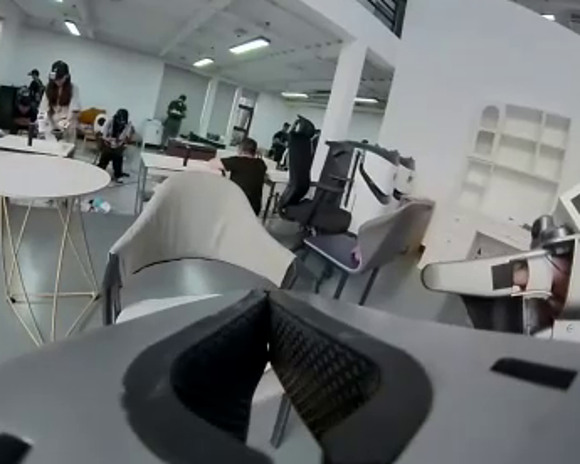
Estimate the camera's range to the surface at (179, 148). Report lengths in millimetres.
3546 mm
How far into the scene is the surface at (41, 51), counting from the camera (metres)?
2.781 m
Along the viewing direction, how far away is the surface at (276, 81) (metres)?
4.439 m
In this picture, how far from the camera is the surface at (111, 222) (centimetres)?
177.5 cm
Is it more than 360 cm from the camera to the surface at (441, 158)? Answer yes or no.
no
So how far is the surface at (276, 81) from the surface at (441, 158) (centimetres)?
344.3 cm
